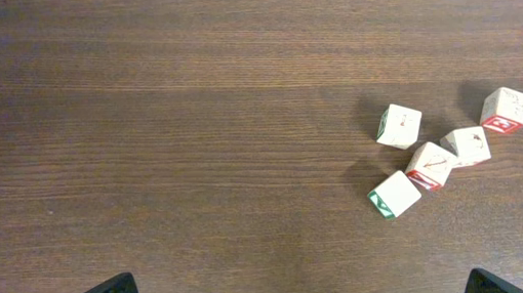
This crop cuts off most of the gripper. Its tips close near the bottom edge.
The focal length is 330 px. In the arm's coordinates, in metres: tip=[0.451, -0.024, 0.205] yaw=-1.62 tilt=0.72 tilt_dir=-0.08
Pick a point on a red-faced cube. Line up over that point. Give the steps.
Red-faced cube: pixel (505, 110)
Going straight down, the gripper lands at: (295, 269)
Offset right in the picture ≈ 0.195 m
Offset up in the picture ≈ 0.146 m
Picture right, in the arm's axes = (cos(yaw), sin(yaw)) = (cos(-1.62), sin(-1.62)) = (-0.049, -0.999)
Picture up, in the arm's axes = (-sin(yaw), cos(yaw)) = (0.999, -0.049)
Move = offset right × picture right + offset up × picture up = 0.195 × (-0.049, -0.999) + 0.146 × (0.999, -0.049) = (0.136, -0.202) m
Target = tip + move = (0.451, -0.024) + (0.136, -0.202) = (0.587, -0.226) m
Distance to move = √(0.136² + (-0.202)²) = 0.244 m
Already lined up (within 0.02 m)? 0.244 ≥ 0.02, so no
